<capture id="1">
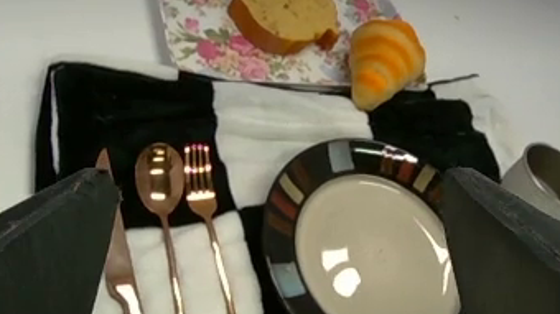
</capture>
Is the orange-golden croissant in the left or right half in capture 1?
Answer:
right
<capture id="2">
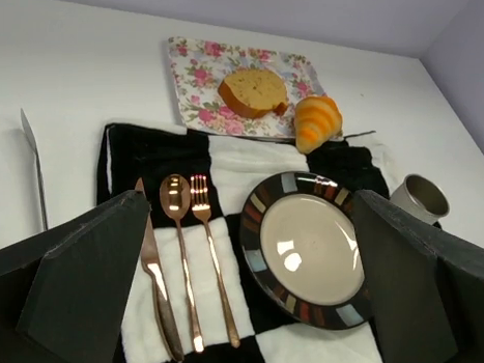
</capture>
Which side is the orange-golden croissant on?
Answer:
right
